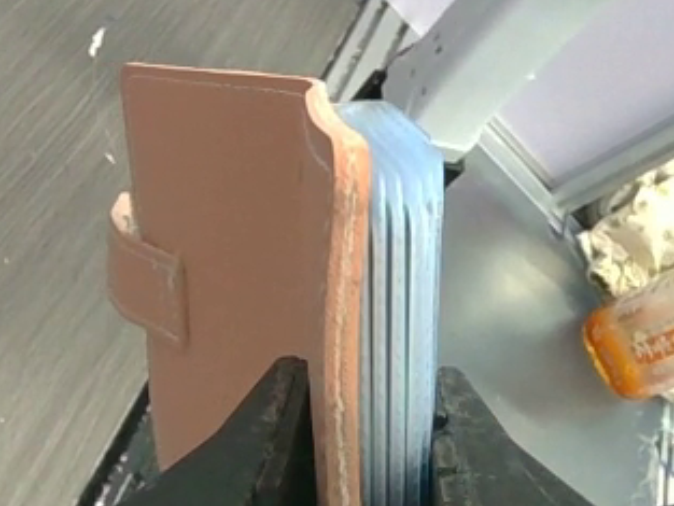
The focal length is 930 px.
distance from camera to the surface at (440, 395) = 4.8 inches
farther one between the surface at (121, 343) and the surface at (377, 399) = the surface at (121, 343)
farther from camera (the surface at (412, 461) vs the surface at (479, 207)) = the surface at (479, 207)
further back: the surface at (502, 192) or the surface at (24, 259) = the surface at (502, 192)
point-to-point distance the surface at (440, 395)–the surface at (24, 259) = 18.2 inches
